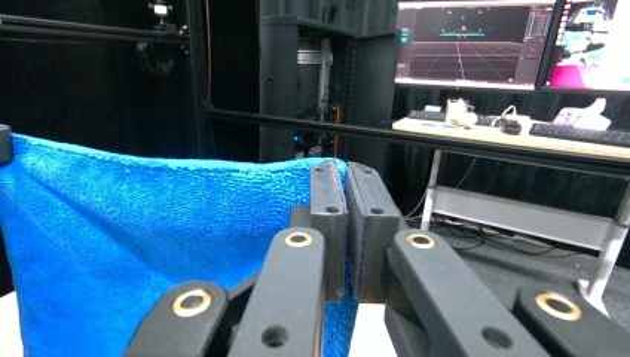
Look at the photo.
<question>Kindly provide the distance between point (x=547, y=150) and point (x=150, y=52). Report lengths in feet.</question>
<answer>Around 4.8 feet</answer>
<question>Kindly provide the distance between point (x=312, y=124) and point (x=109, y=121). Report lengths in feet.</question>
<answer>Around 2.6 feet</answer>
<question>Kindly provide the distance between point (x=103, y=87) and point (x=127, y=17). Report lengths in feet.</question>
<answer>Around 0.9 feet</answer>
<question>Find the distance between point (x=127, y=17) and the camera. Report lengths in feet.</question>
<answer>Around 4.0 feet</answer>
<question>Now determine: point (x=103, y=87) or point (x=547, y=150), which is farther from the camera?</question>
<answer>Point (x=103, y=87)</answer>
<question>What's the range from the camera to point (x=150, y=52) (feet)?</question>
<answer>Around 4.3 feet</answer>
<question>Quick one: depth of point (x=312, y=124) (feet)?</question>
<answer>Around 4.0 feet</answer>
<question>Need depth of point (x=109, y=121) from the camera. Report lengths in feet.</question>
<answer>Around 4.1 feet</answer>
